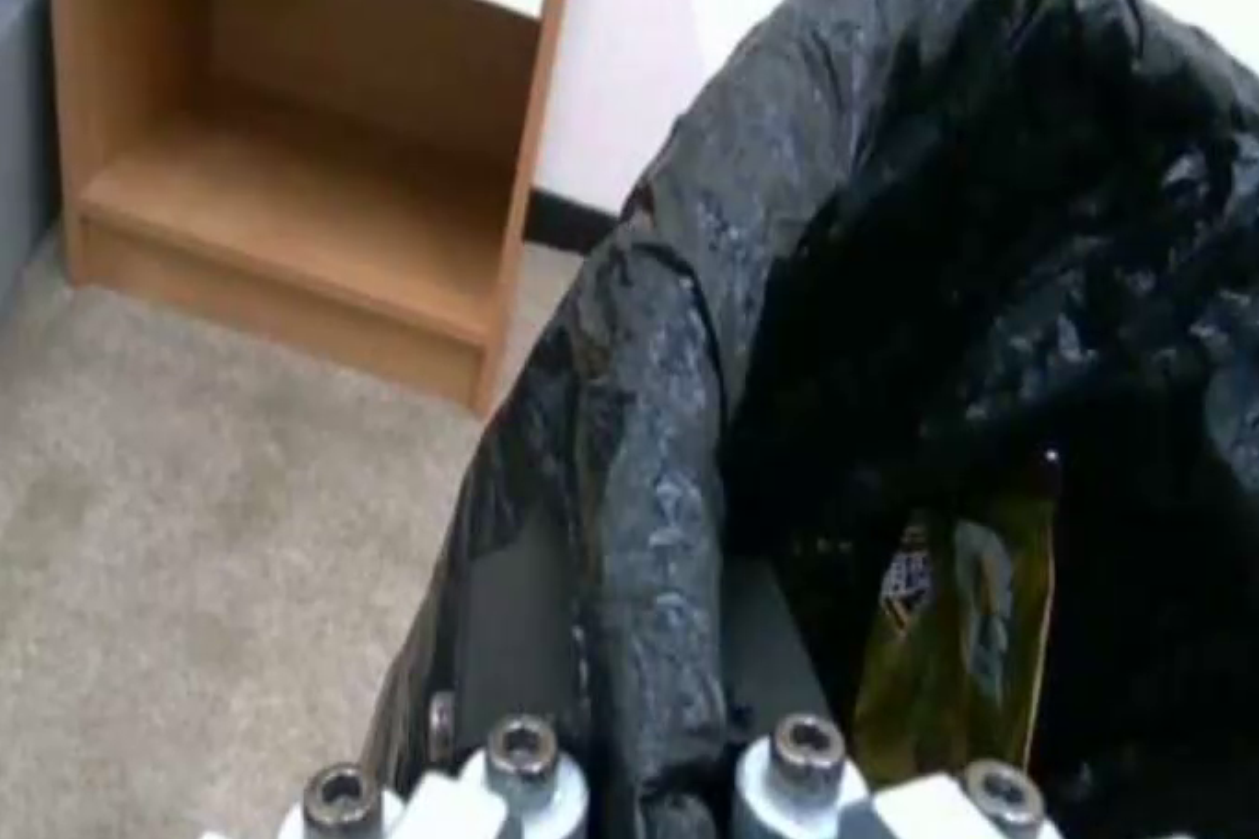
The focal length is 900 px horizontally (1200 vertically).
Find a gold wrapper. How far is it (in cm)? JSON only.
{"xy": [958, 615], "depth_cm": 21.1}
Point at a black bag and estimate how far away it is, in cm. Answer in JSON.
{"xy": [1042, 212], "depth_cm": 17.3}
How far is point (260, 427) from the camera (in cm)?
75.8
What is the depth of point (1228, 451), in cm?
17.5
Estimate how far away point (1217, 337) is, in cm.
17.4
